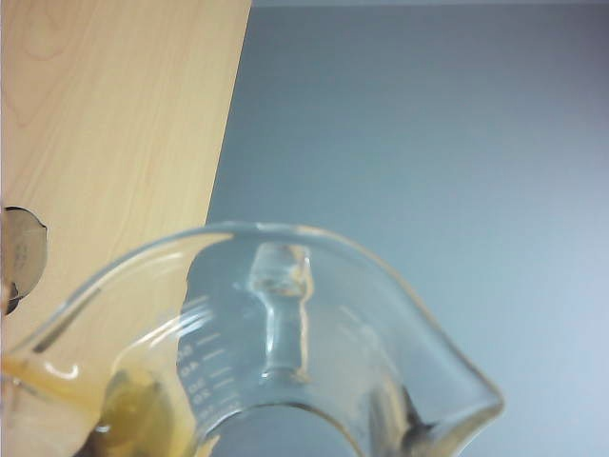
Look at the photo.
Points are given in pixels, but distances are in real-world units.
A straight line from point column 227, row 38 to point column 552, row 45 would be 690 millimetres long.
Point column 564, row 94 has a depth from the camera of 875 millimetres.
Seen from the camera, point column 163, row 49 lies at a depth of 543 millimetres.
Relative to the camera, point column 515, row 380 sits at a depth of 666 millimetres.
